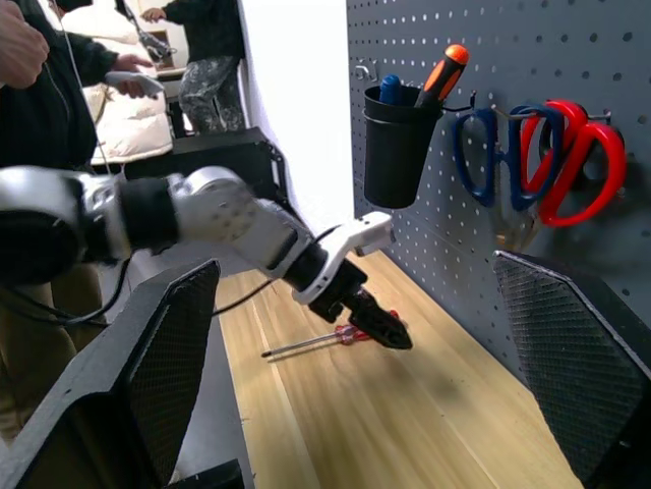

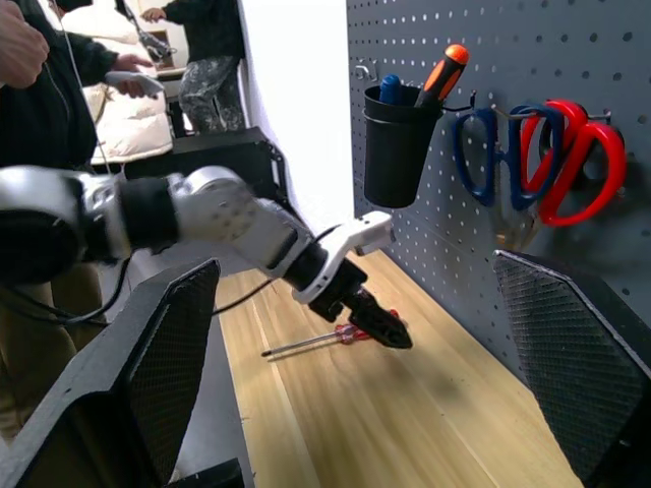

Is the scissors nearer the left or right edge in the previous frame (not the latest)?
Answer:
Right
